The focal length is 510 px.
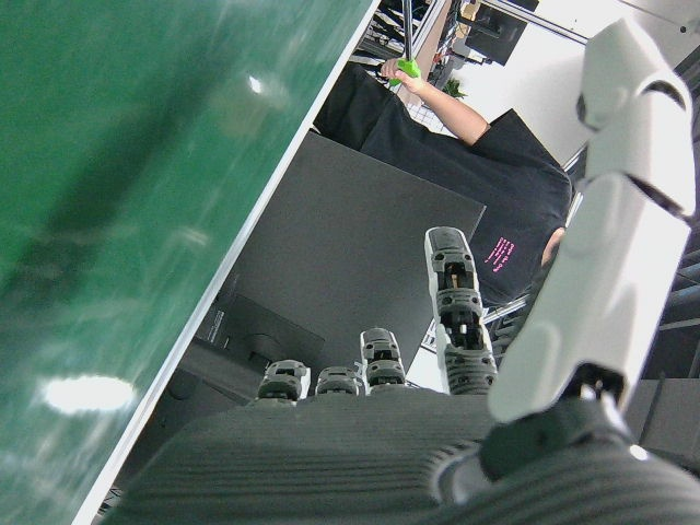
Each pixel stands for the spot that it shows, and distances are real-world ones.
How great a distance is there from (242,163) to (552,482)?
0.534 feet

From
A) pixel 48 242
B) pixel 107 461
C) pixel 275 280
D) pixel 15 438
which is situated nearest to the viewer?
pixel 48 242

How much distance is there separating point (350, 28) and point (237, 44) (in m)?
0.137

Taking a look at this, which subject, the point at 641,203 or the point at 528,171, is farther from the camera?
the point at 528,171

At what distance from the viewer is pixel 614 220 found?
0.073m

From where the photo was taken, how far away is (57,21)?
0.077 metres

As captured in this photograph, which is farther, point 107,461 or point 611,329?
point 107,461

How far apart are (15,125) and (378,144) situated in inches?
56.01

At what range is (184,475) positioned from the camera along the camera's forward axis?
0.079 meters

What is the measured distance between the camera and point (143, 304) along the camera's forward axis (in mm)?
167

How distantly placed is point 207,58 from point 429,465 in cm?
10.8

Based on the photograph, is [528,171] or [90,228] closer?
[90,228]

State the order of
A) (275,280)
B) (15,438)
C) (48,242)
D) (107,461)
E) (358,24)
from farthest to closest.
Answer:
(275,280) → (358,24) → (107,461) → (15,438) → (48,242)

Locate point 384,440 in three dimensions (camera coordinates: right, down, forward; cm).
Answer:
(0.5, 2.9, 8.3)

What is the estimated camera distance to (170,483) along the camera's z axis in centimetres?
7.8

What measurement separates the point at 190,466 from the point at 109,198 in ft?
0.214

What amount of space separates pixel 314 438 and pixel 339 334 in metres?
0.497

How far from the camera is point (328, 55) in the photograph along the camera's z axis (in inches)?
9.48

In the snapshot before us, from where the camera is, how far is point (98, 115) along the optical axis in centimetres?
9.7

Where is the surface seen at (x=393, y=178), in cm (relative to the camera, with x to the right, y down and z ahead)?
(4.6, -9.7, 56.1)

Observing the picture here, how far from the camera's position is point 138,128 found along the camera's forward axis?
0.369 ft

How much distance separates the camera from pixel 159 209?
0.467ft

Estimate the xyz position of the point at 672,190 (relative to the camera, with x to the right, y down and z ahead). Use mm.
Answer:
(46, -11, 73)
